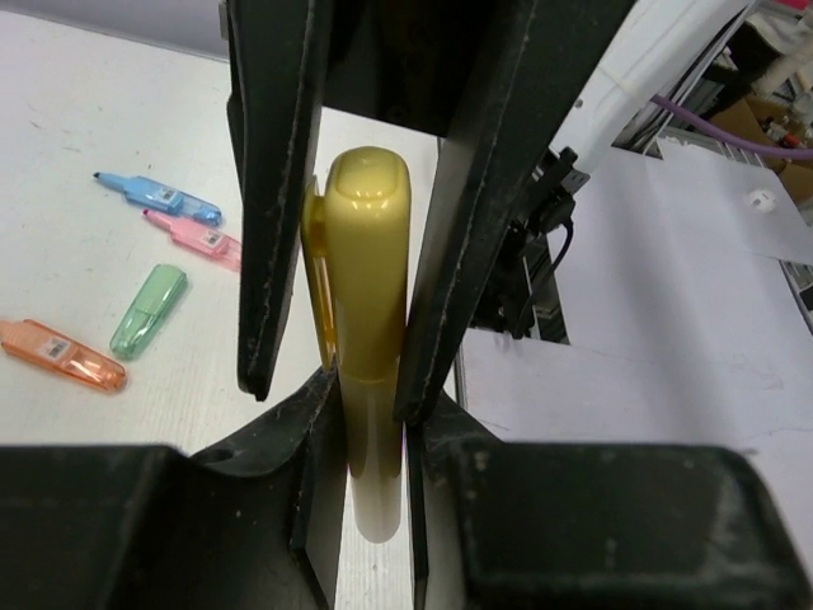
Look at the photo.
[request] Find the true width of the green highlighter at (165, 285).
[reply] Just about 2.6 cm.
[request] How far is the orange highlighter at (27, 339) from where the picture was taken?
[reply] The depth is 35.0 cm.
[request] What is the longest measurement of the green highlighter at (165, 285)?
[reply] Maybe 8.4 cm.
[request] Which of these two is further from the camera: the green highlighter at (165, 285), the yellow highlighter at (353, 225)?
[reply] The green highlighter sits farther back.
